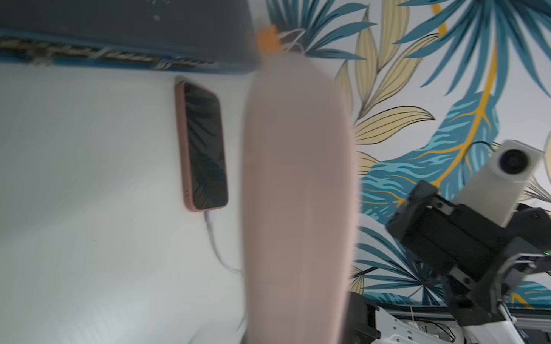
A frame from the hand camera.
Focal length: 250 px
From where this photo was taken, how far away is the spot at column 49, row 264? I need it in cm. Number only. 17.3
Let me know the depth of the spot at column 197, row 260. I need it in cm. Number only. 29.7
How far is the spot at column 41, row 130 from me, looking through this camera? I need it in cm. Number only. 18.0
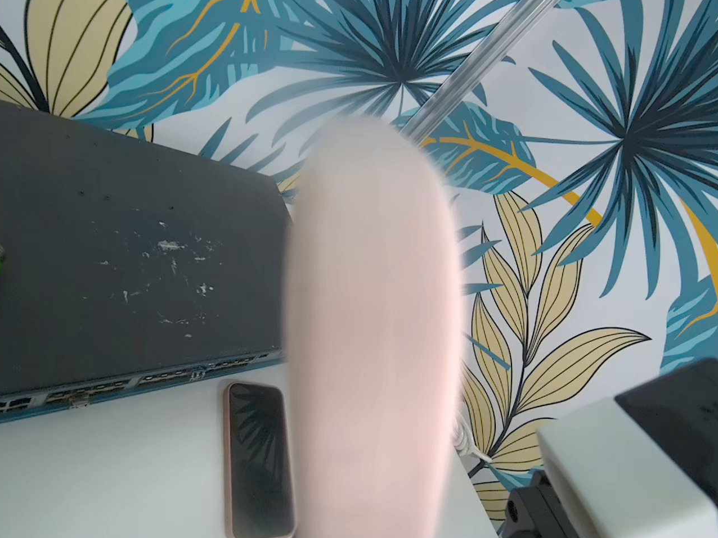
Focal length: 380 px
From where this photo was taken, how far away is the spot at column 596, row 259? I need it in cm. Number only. 59.1
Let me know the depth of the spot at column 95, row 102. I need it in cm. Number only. 43.7
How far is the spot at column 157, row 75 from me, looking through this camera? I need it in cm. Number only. 45.2
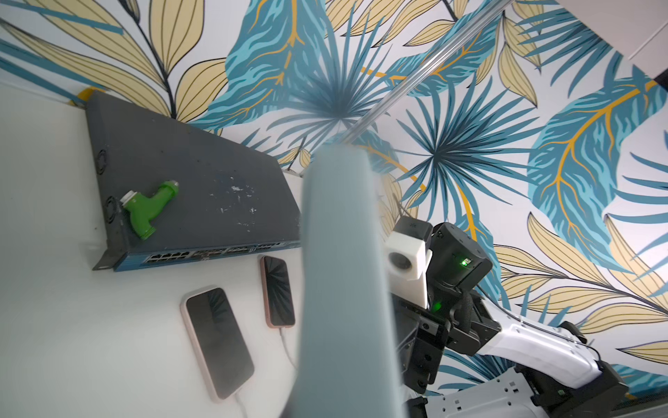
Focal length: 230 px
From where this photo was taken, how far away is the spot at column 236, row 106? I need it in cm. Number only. 58.0
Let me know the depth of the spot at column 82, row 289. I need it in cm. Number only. 28.1
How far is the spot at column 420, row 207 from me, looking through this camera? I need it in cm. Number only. 80.7
